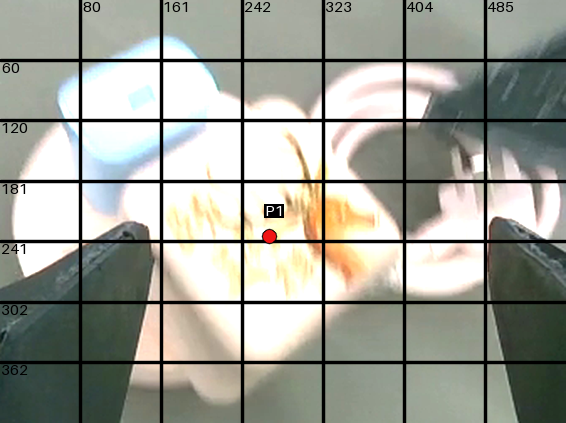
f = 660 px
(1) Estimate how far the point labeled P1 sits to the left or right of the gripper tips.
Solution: 0.4 inches left
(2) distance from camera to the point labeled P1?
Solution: 6.2 inches
